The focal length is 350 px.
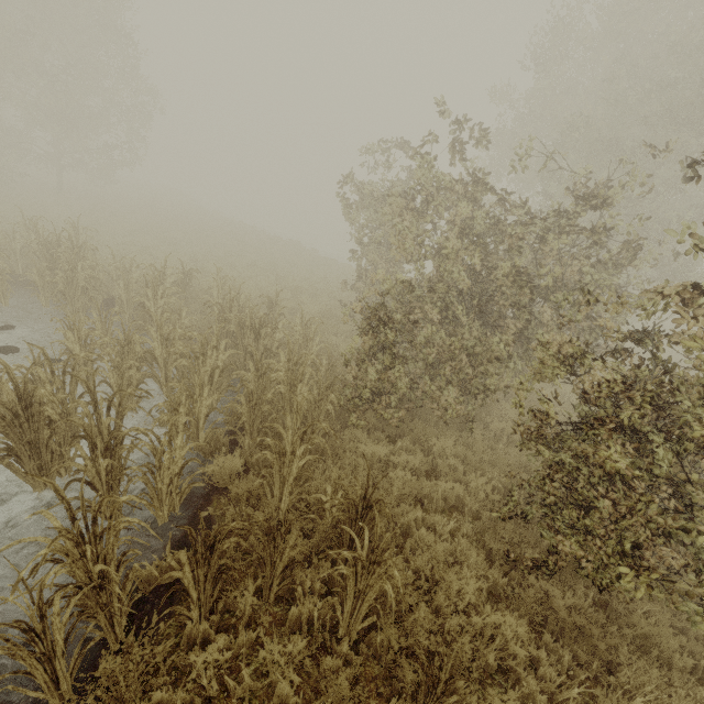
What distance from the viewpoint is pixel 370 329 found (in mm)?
5914

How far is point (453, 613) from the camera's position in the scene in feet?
13.8

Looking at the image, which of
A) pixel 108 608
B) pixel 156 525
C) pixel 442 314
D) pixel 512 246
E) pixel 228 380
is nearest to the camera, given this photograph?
pixel 108 608

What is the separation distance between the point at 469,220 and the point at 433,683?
7240 mm

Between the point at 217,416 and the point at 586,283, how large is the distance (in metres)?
7.07

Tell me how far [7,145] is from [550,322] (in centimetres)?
3086

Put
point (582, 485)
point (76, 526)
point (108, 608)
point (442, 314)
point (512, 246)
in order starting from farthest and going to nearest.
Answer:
1. point (442, 314)
2. point (512, 246)
3. point (582, 485)
4. point (108, 608)
5. point (76, 526)

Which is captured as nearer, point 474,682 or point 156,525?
point 474,682

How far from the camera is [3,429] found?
13.8ft

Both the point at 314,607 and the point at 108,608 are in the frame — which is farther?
the point at 314,607

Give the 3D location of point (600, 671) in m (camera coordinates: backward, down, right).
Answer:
(-4.11, 3.73, 2.90)

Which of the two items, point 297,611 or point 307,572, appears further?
point 307,572

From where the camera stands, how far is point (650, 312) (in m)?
3.27

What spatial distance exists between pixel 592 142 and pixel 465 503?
47.6ft

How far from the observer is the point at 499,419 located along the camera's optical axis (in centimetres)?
846

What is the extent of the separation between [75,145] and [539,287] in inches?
1337

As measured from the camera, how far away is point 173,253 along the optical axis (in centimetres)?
1633

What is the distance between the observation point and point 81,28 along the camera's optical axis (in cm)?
1984

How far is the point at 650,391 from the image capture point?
2.85m

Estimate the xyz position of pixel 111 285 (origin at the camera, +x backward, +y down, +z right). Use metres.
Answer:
(-11.31, -2.14, -7.72)

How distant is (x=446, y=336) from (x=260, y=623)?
5490 millimetres

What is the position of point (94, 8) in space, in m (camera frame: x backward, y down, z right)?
(-19.88, -19.41, -14.56)
